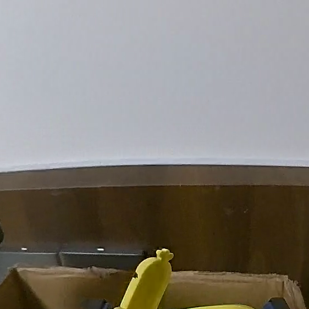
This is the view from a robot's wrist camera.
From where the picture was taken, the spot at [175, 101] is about 30.0 cm away.
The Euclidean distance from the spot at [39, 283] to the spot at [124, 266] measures 8.2 cm.
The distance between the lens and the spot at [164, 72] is 29.3 cm.
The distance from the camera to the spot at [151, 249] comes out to 30.0 cm.
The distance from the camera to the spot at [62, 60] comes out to 29.8 cm.
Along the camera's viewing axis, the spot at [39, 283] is 26.0 cm out.
